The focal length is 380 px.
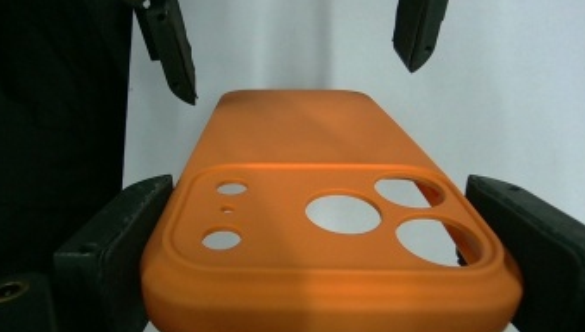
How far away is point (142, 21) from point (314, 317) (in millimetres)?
118

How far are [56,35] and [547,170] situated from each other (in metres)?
0.370

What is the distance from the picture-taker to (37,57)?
262 millimetres

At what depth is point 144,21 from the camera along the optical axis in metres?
0.132

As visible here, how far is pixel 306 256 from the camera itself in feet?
0.223

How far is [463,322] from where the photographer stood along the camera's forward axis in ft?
0.213

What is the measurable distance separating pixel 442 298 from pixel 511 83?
0.812ft

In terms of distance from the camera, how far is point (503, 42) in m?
0.265

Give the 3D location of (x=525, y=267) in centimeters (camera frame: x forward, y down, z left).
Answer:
(7.3, 2.0, -4.5)

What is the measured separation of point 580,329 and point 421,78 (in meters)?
0.212

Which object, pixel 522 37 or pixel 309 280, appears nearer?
pixel 309 280

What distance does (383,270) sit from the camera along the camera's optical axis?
0.216 ft

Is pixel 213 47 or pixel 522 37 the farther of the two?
pixel 522 37

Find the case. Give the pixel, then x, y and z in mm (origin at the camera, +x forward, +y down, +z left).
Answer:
(327, 242), at (71, 15, -7)

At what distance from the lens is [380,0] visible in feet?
0.836

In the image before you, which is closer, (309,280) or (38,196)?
(309,280)

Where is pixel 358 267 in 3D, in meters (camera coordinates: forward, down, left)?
(0.066, 0.018, -0.012)

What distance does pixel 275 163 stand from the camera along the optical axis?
0.308 ft
